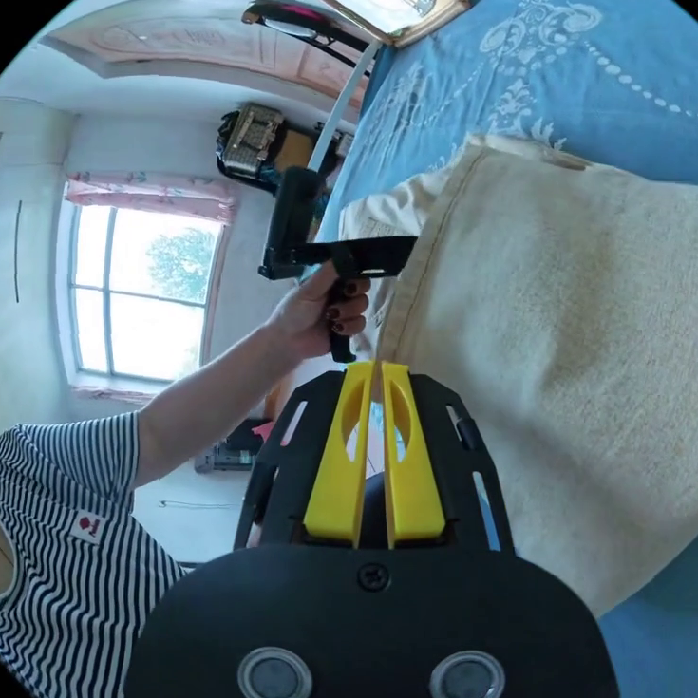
What depth does the camera see the point at (244, 288) at? (Unit: cm) -> 378
What's the length of the vector from the point at (402, 144) to the point at (257, 286)? (Unit: cm) -> 358
Give me the depth of the point at (257, 286). (Unit: cm) -> 381
In this picture, how far from the camera is the point at (402, 144)? (Unit: cm) -> 57
How much distance lies between the point at (177, 506) and the point at (305, 153), point to point? (Unit: cm) -> 499
Depth to the point at (177, 506), please. (Unit: cm) -> 322
Which lies at a shorter distance from the camera: the point at (262, 310) or the point at (305, 153)? -> point at (305, 153)
